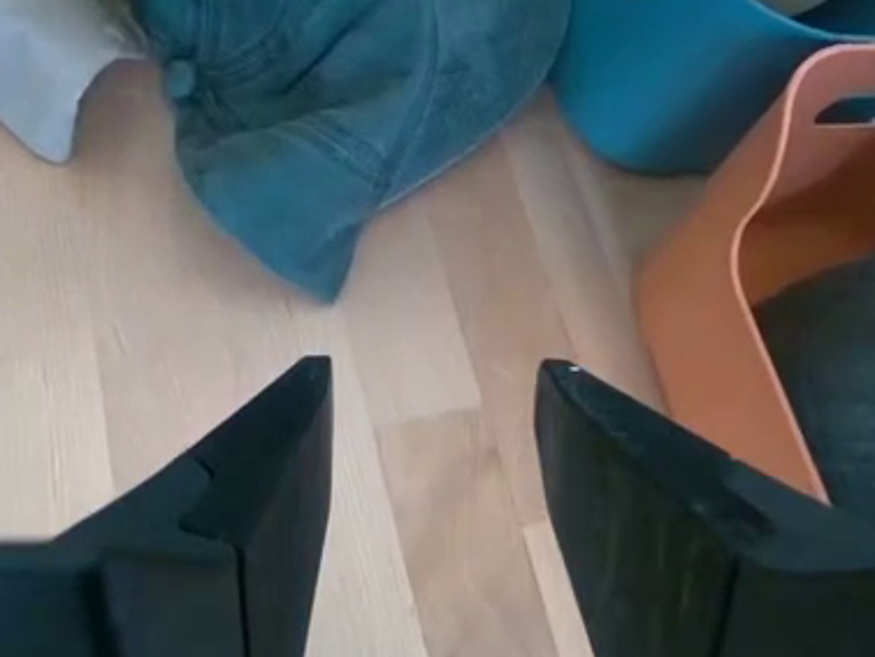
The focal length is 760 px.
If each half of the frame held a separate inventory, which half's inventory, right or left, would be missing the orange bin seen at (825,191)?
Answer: left
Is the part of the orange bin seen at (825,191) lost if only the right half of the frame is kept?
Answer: no
